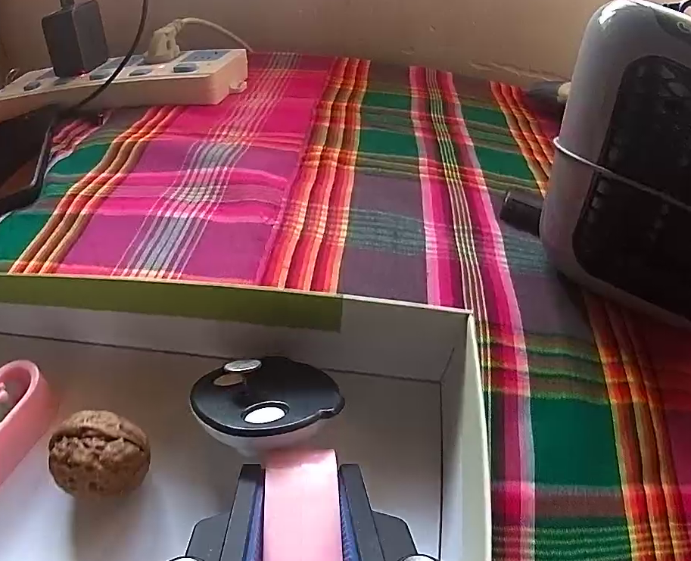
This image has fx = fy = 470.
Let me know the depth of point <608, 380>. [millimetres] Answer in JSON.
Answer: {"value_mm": 162}
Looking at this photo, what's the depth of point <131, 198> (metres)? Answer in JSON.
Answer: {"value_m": 0.23}
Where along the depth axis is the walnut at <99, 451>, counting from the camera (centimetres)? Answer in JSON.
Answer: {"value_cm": 10}
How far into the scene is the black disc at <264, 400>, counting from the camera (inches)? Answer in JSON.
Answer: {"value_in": 5}
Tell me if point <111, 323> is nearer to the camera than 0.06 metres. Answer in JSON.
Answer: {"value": false}
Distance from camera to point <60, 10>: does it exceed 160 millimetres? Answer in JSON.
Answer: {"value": true}
